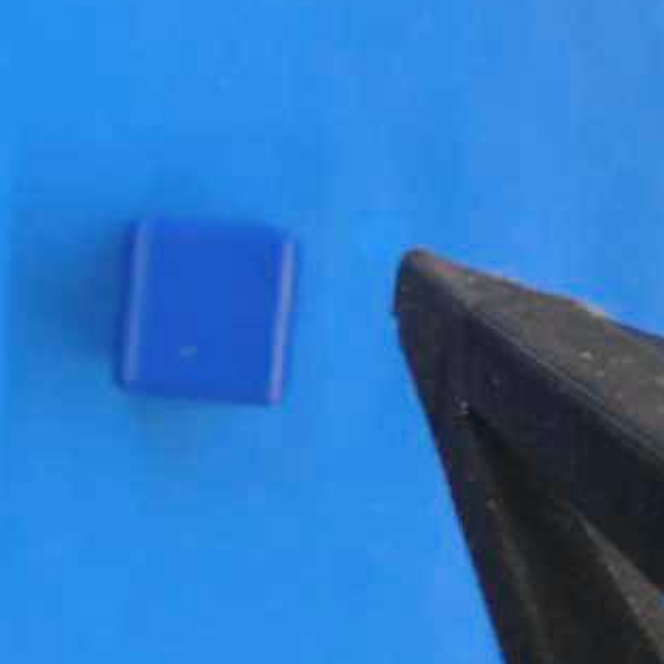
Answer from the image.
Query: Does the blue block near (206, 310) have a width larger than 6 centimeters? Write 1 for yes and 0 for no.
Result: 0
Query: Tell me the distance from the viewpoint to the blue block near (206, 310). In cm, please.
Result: About 31 centimeters.
